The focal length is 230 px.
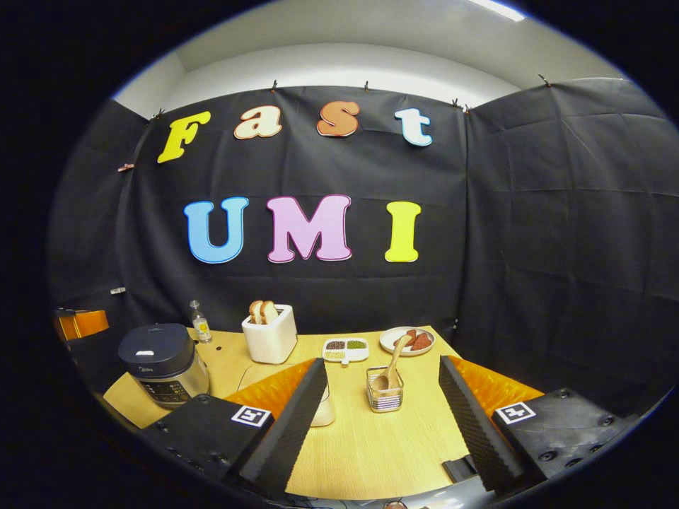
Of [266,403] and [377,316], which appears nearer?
[266,403]

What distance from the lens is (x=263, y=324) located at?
663 mm

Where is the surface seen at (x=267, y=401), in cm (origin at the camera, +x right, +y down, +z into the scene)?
(-3.9, 7.9, 8.5)

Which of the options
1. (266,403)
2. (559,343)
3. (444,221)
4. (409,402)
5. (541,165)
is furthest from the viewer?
(444,221)

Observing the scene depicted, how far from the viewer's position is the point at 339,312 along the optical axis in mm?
1001

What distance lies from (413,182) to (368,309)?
0.728 metres

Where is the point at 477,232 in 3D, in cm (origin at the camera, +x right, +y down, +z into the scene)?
(68.4, -12.9, 98.1)

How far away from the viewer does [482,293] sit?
931 millimetres

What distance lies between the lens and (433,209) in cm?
103.5

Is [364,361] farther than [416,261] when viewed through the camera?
No

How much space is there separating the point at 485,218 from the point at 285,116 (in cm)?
115.2

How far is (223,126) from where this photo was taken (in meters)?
0.870

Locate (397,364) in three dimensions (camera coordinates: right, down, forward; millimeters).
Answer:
(164, 387, 610)

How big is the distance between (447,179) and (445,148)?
0.757 feet

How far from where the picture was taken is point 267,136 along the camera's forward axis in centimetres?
92.3

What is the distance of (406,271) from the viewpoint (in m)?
1.031

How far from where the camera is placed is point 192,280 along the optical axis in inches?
34.97

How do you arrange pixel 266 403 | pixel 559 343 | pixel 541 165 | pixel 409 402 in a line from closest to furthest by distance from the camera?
pixel 266 403
pixel 409 402
pixel 559 343
pixel 541 165

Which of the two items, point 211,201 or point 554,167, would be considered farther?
point 211,201

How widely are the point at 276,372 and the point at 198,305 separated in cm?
43.9

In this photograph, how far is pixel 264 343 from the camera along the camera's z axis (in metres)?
0.627

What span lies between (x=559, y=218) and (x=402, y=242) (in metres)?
0.719

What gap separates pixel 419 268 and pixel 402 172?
541 mm
